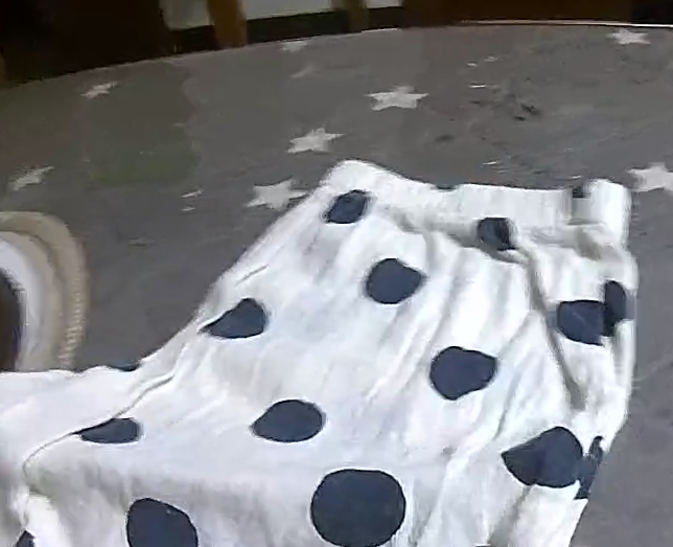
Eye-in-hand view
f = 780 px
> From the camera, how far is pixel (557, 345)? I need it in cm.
Roughly 19.1 centimetres from the viewpoint.
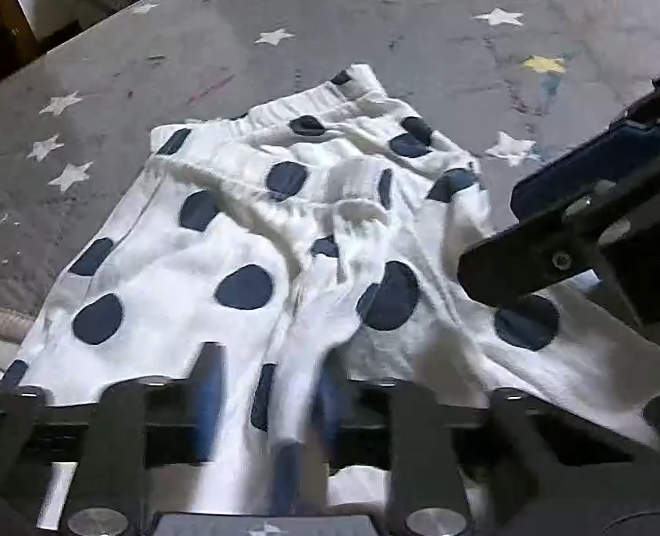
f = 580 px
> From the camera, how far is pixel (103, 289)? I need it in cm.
Roughly 18.3 centimetres from the viewpoint.
